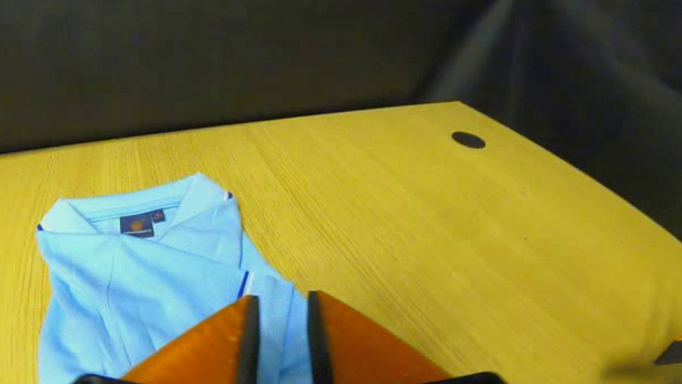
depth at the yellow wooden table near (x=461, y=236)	30 centimetres
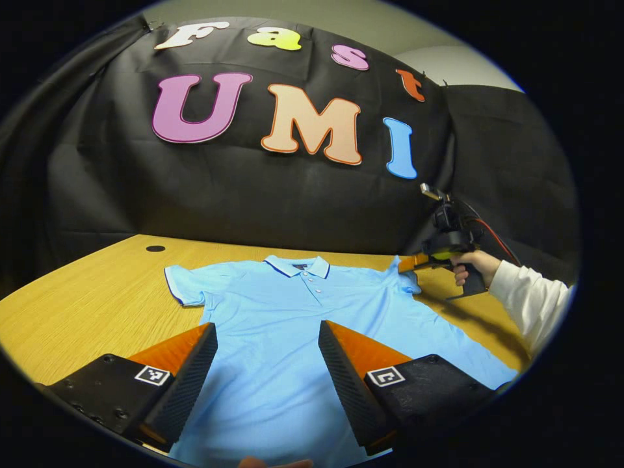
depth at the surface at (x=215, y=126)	48 centimetres
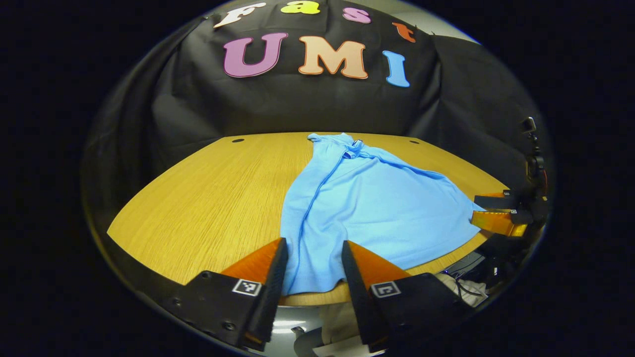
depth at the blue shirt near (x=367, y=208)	21 centimetres
